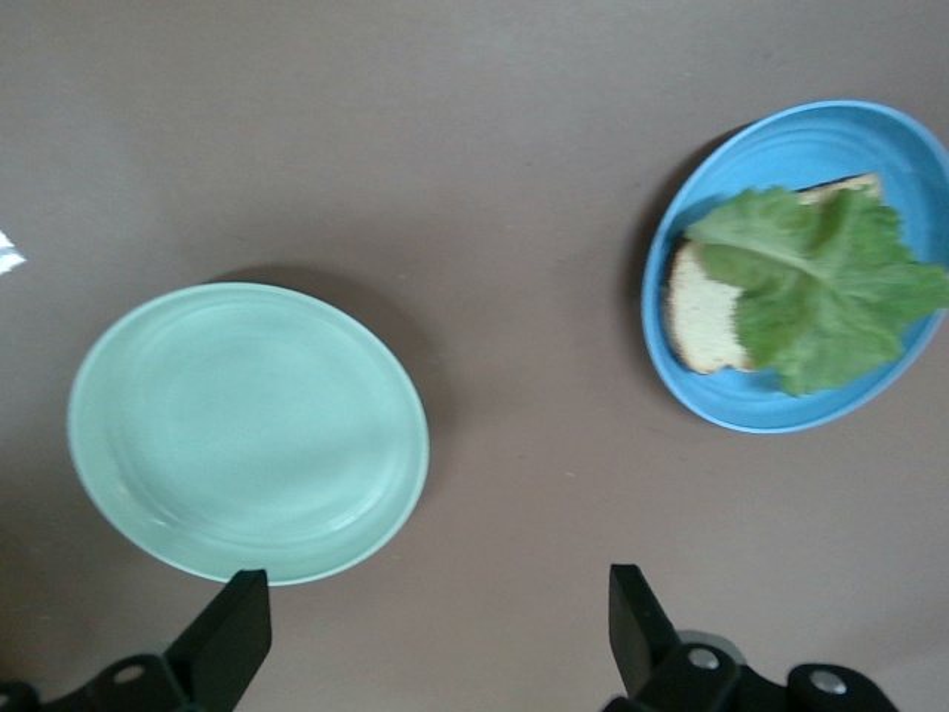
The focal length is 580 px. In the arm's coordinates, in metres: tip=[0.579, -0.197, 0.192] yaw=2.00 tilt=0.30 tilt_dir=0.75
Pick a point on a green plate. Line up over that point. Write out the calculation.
Green plate: pixel (245, 429)
Where the gripper would land: (428, 344)
Offset right in the picture ≈ -0.115 m
Offset up in the picture ≈ -0.045 m
Picture right, in the arm's axes = (cos(yaw), sin(yaw)) = (cos(2.00), sin(2.00)) = (-0.416, 0.909)
Picture up, in the arm's axes = (-sin(yaw), cos(yaw)) = (-0.909, -0.416)
Move = offset right · picture right + offset up · picture up = -0.115 · (-0.416, 0.909) + (-0.045) · (-0.909, -0.416) = (0.089, -0.086) m
Target = tip + move = (0.579, -0.197) + (0.089, -0.086) = (0.668, -0.283) m
Distance to move = √(0.089² + (-0.086)²) = 0.124 m
Already lined up (within 0.02 m)? 0.124 ≥ 0.02, so no
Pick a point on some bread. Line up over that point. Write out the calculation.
Bread: pixel (703, 312)
Where the gripper would land: (428, 344)
Offset right in the picture ≈ 0.165 m
Offset up in the picture ≈ 0.017 m
Picture right, in the arm's axes = (cos(yaw), sin(yaw)) = (cos(2.00), sin(2.00)) = (-0.416, 0.909)
Picture up, in the arm's axes = (-sin(yaw), cos(yaw)) = (-0.909, -0.416)
Move = offset right · picture right + offset up · picture up = 0.165 · (-0.416, 0.909) + 0.017 · (-0.909, -0.416) = (-0.084, 0.143) m
Target = tip + move = (0.579, -0.197) + (-0.084, 0.143) = (0.495, -0.054) m
Distance to move = √((-0.084)² + 0.143²) = 0.166 m
Already lined up (within 0.02 m)? 0.166 ≥ 0.02, so no
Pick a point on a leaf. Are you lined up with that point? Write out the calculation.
Leaf: pixel (820, 279)
Where the gripper would land: (428, 344)
Offset right in the picture ≈ 0.220 m
Offset up in the picture ≈ 0.040 m
Picture right, in the arm's axes = (cos(yaw), sin(yaw)) = (cos(2.00), sin(2.00)) = (-0.416, 0.909)
Picture up, in the arm's axes = (-sin(yaw), cos(yaw)) = (-0.909, -0.416)
Move = offset right · picture right + offset up · picture up = 0.220 · (-0.416, 0.909) + 0.040 · (-0.909, -0.416) = (-0.128, 0.183) m
Target = tip + move = (0.579, -0.197) + (-0.128, 0.183) = (0.451, -0.014) m
Distance to move = √((-0.128)² + 0.183²) = 0.223 m
Lined up (within 0.02 m)? 0.223 ≥ 0.02, so no
